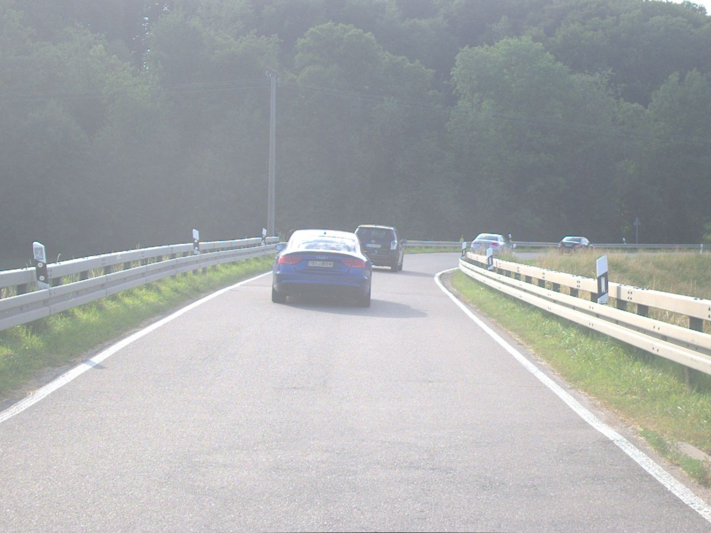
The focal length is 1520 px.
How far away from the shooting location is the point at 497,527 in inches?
295

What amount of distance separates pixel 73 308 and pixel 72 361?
3333mm

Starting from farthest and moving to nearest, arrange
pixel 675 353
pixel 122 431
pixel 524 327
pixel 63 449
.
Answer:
pixel 524 327 → pixel 675 353 → pixel 122 431 → pixel 63 449

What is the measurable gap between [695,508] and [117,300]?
14.4m

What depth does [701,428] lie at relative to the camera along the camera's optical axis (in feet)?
35.0

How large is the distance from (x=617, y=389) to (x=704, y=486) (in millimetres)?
4718

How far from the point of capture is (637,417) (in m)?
12.1

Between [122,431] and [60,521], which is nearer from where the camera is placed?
[60,521]

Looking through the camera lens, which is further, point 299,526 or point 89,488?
point 89,488

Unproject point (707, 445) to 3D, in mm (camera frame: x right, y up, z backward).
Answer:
(2290, -1155, -9879)

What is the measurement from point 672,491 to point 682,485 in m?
0.23

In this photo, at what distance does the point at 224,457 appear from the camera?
9.54 m

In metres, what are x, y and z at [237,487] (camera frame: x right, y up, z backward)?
(-0.66, -1.23, -8.51)

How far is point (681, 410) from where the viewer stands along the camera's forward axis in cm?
1195

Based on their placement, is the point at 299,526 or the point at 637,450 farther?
the point at 637,450

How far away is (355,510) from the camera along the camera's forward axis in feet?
25.9

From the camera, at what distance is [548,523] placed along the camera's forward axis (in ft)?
24.9

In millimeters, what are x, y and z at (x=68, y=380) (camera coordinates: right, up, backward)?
(-2579, -1021, -13728)

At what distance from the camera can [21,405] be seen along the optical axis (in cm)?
1194

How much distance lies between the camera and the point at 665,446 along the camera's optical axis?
10.5m

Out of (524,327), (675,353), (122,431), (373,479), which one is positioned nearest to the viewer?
(373,479)

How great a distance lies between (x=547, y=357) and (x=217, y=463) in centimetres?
862

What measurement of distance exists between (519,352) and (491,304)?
10436mm
